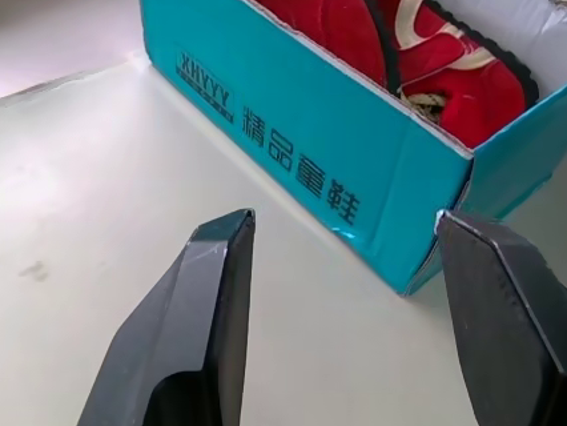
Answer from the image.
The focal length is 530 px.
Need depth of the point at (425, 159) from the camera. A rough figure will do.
17 centimeters.
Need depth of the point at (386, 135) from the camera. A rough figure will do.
18 centimeters.
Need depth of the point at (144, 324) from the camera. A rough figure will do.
7 centimeters.
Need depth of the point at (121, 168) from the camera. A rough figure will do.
26 centimeters.
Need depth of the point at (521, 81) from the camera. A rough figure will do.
23 centimeters.
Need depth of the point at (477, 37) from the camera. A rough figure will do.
25 centimeters.
